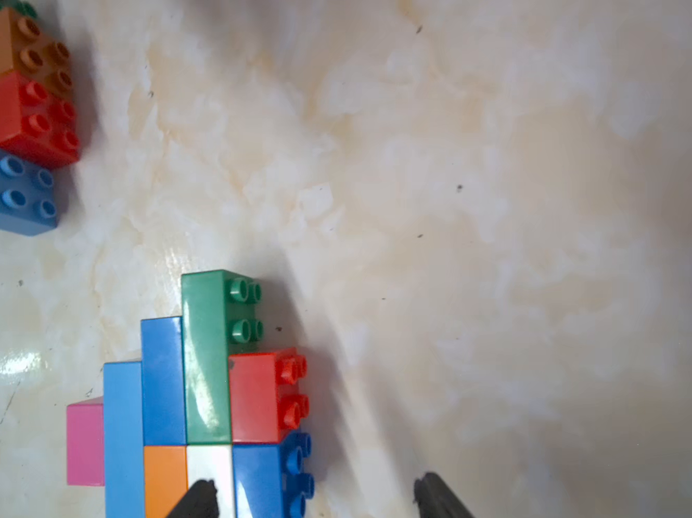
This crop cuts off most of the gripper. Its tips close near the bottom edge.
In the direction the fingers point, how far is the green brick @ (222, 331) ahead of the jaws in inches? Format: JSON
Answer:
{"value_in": 2}
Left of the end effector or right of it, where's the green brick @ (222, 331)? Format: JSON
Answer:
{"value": "left"}
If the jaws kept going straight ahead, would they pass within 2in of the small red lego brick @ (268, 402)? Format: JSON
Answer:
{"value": true}
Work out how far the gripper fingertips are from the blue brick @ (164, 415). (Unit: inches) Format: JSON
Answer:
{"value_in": 3}
